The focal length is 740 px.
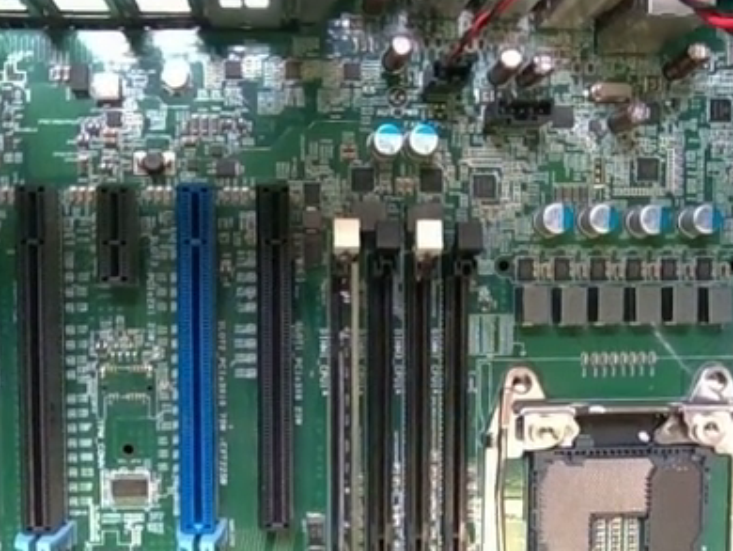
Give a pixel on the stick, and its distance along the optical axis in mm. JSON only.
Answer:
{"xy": [348, 433], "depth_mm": 197}

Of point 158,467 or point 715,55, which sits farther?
point 715,55

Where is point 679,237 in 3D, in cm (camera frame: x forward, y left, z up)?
(21.4, -8.7, 1.0)

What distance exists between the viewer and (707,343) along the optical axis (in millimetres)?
214

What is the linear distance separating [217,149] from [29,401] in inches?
3.23

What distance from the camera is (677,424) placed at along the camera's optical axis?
0.210 m

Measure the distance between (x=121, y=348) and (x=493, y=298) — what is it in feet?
0.335

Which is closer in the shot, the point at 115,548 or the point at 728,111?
the point at 115,548

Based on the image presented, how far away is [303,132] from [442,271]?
53 mm

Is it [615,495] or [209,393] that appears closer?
[209,393]

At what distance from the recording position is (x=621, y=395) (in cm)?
21.0

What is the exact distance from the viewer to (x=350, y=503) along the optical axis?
0.198m

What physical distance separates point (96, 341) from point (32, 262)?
26 millimetres

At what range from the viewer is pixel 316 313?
0.200 metres

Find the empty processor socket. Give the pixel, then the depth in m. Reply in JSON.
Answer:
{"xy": [621, 536], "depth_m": 0.209}

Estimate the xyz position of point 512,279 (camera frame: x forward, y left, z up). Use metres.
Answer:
(0.208, -0.040, -0.001)

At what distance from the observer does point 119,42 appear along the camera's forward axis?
196 millimetres

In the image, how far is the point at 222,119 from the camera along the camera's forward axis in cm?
19.9

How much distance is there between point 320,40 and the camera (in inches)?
7.99
